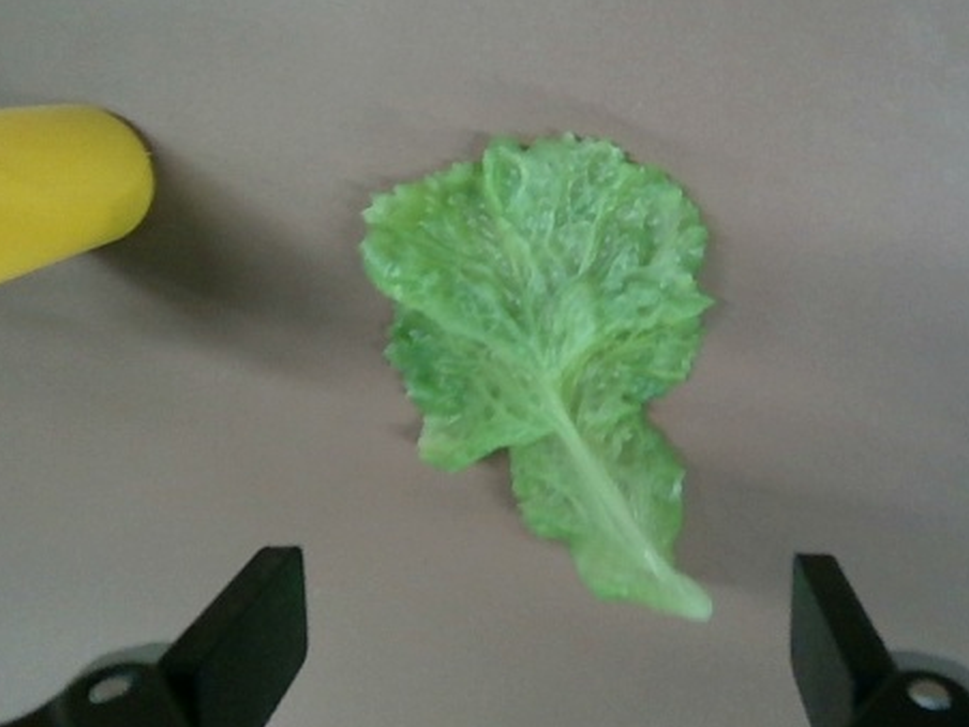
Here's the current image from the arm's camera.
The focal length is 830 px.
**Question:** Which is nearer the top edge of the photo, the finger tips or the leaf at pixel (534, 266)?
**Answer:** The leaf at pixel (534, 266) is closer to the top edge than the finger tips.

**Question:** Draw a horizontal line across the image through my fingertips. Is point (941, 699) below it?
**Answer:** Yes.

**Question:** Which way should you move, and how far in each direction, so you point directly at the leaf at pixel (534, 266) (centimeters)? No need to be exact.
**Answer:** 1 centimetre to the left, then 5 centimetres up.

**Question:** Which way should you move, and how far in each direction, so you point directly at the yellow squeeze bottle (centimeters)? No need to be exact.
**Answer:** 14 centimetres to the left, then 7 centimetres up.

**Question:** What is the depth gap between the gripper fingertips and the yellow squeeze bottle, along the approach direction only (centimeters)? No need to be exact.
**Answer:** 6 centimetres.

